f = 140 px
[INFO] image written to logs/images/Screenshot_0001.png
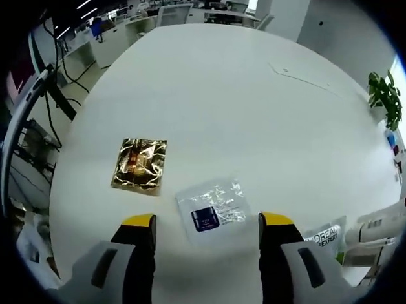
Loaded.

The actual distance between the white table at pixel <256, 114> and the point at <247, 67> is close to 5.7 in.
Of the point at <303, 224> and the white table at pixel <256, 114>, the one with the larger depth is the white table at pixel <256, 114>.
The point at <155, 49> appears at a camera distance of 12.0 in.
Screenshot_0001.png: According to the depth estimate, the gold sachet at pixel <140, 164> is 5.7 in from the camera.
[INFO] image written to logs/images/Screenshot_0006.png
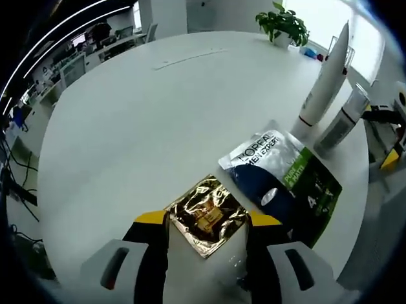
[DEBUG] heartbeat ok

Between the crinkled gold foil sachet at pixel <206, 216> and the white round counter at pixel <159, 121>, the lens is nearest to the crinkled gold foil sachet.
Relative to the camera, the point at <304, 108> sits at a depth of 5.4 in.
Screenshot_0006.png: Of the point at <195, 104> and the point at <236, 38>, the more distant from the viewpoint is the point at <236, 38>.
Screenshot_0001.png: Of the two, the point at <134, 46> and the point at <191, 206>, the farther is the point at <134, 46>.
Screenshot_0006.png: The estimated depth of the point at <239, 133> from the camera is 7.0 in.
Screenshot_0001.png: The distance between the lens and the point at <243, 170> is 5.6 in.
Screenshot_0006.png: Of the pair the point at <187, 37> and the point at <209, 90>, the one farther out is the point at <187, 37>.
